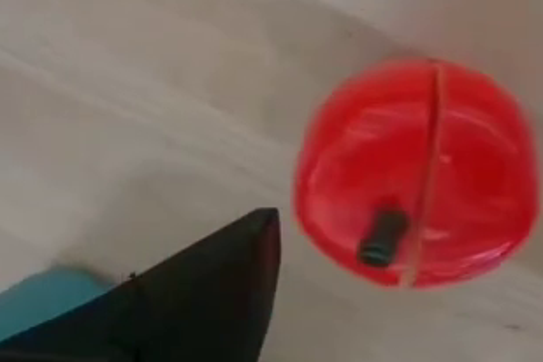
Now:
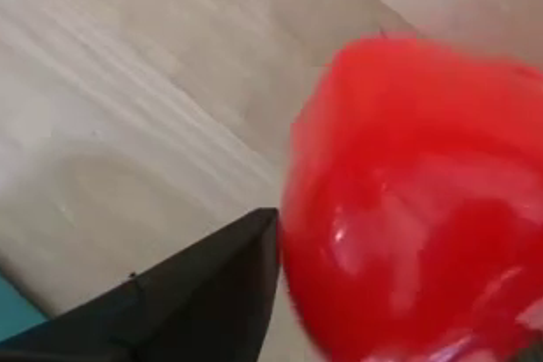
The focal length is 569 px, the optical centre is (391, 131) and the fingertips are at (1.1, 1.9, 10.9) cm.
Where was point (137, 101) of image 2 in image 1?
[186, 124]
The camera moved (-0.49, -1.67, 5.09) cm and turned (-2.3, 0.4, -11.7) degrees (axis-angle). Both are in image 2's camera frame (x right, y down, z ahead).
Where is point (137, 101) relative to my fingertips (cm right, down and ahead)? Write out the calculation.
In image 1: (186, 124)
Lens distortion: small
Corrected for the turn = (186, 124) rotated by (2.3, -0.4, 11.7) degrees = (189, 59)
Parallax in x = 189 − 137 = 52 px
Pixels from centre = 189 − 391 = -202 px
Depth = (focal length × move right − pixels from centre × move ahead) ÷ parallax = (569 × (-0.49) − (-202) × 5.09) ÷ 52 = (-278.81 − (-1028.18)) ÷ 52 = 749.37 ÷ 52 = 14.4 cm
Right of the camera = (x − centre x) × depth ÷ focal length = (137 − 391) × 14.4 ÷ 569 = -6.4 cm
Down from the camera = (y − centre y) × depth ÷ focal length = (101 − 131) × 14.4 ÷ 569 = -0.8 cm
Offset = (right, down, depth) − fingertips = (-6.4, -0.8, 14.4) − (1.1, 1.9, 10.9) = (-7.5, -2.7, 3.5) cm
If I closed now, would that point be between the fingertips? no
